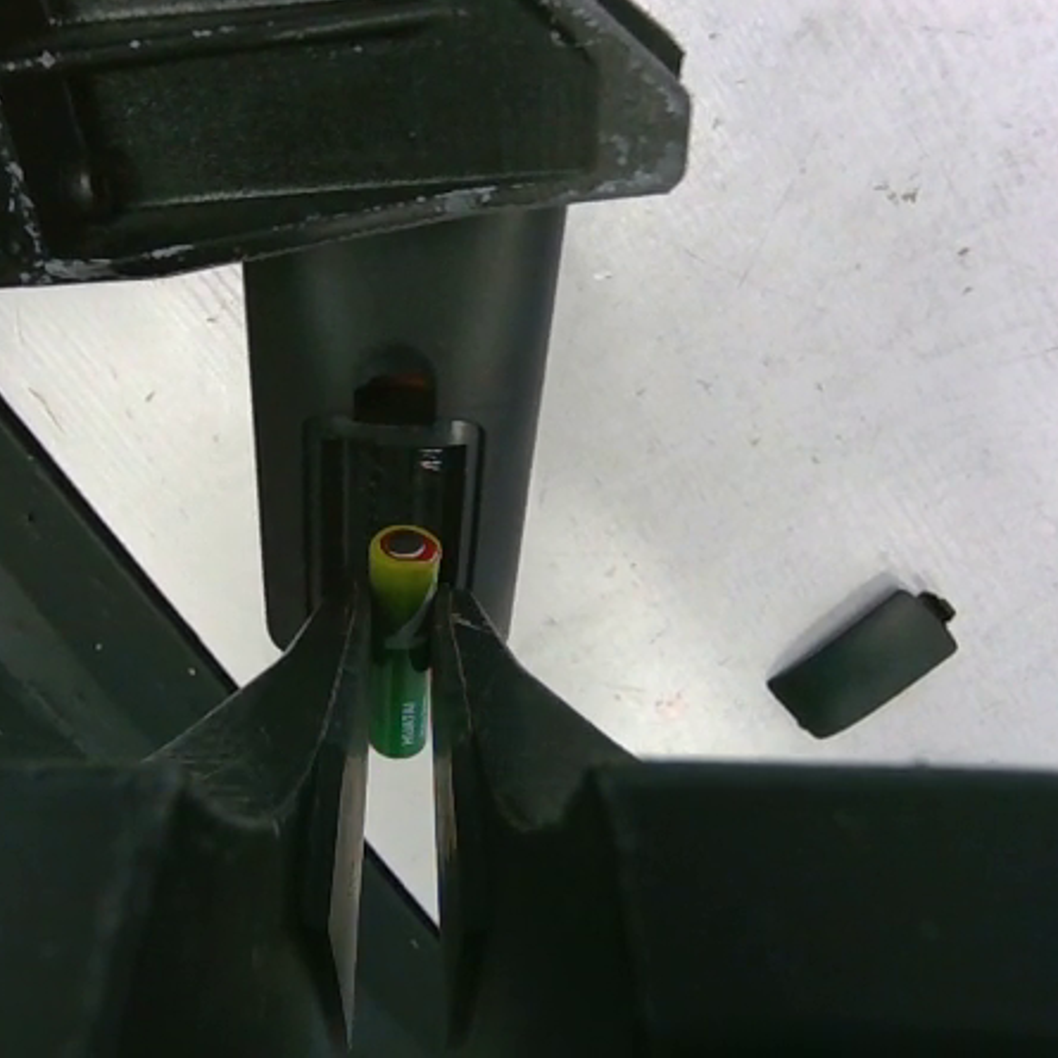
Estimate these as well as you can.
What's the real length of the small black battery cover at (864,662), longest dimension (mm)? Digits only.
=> 61
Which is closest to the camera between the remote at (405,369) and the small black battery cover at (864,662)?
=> remote
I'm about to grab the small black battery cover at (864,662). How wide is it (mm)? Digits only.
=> 27
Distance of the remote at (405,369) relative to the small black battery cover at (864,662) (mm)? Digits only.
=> 233
